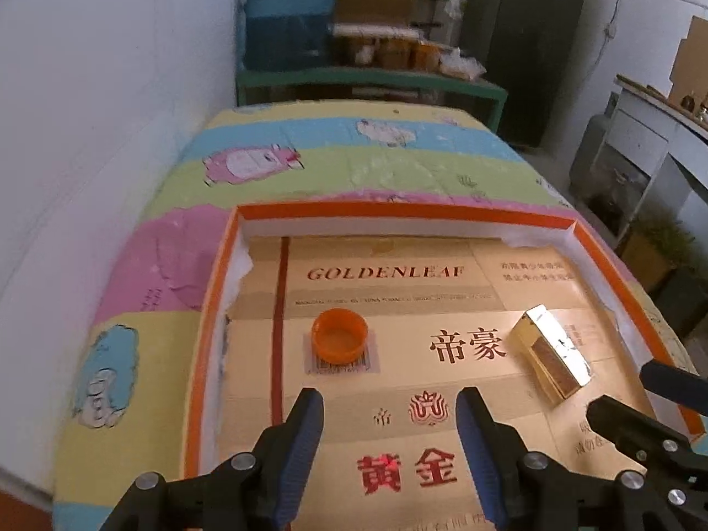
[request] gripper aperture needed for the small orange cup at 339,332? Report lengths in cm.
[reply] 3.0 cm.
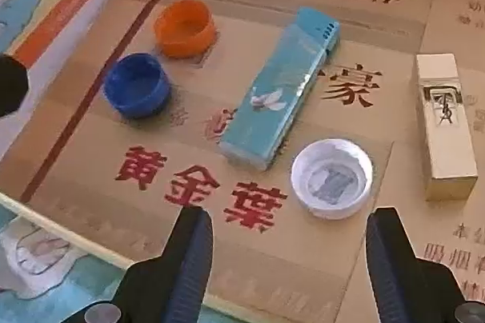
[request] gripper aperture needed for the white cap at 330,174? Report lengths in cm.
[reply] 3.1 cm.
